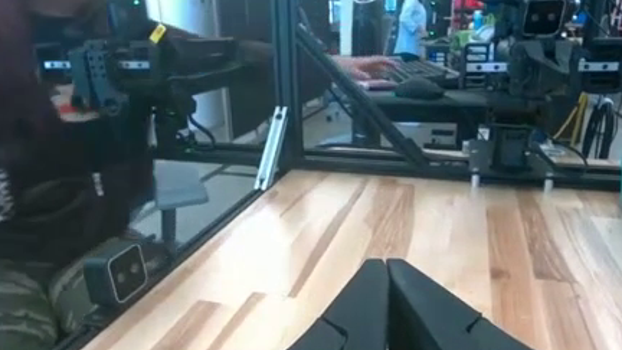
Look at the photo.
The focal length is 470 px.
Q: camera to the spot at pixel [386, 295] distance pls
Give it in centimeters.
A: 8.3 centimeters.
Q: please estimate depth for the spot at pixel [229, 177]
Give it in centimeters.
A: 77.8 centimeters.
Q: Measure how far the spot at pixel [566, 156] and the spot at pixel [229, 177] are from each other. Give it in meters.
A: 0.569 meters.
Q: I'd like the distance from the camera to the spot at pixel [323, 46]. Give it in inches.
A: 29.7 inches.
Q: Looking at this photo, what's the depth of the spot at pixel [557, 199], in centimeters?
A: 64.6 centimeters.
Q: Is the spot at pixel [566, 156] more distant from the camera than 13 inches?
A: Yes.
